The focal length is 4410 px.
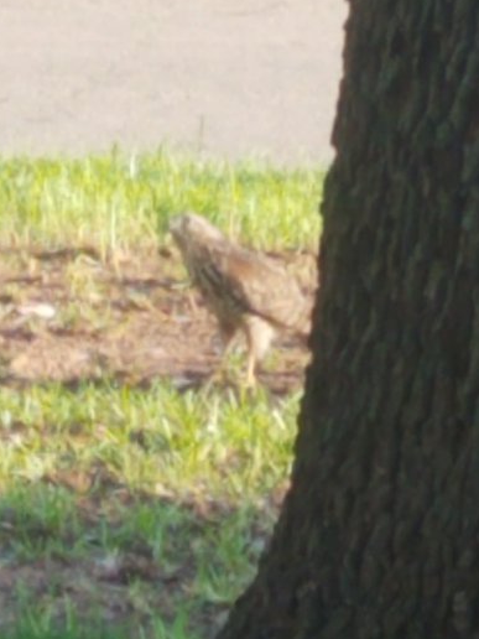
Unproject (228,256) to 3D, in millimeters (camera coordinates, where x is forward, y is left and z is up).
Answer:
(13148, 33, 186)

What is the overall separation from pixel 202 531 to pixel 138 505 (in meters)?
0.32

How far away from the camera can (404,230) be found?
692 cm

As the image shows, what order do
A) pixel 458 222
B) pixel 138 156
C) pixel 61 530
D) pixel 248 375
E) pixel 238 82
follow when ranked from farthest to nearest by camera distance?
1. pixel 238 82
2. pixel 138 156
3. pixel 248 375
4. pixel 61 530
5. pixel 458 222

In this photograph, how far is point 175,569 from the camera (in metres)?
10.7

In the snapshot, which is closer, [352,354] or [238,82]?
[352,354]

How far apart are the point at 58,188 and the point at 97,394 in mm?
3089

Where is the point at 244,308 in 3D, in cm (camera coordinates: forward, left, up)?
(1304, -1, 3)

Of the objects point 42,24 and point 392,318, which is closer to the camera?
point 392,318

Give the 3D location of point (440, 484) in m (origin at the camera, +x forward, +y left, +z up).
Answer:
(7.01, -0.32, -0.26)

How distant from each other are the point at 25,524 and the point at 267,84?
9.80 meters

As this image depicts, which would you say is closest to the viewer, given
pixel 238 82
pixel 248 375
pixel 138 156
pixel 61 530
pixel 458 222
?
pixel 458 222

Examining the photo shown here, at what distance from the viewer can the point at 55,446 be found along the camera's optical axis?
12129 mm

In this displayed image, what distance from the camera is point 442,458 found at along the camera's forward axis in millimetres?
6988

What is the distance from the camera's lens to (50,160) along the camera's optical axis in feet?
56.6

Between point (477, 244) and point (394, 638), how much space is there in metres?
0.76

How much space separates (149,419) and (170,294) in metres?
2.46

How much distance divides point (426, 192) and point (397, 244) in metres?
0.14

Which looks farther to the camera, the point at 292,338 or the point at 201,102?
the point at 201,102

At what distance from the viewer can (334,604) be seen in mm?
7315

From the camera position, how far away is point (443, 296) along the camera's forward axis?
6.87 m

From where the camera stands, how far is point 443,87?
675 centimetres

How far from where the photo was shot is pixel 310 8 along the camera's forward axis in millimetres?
23950
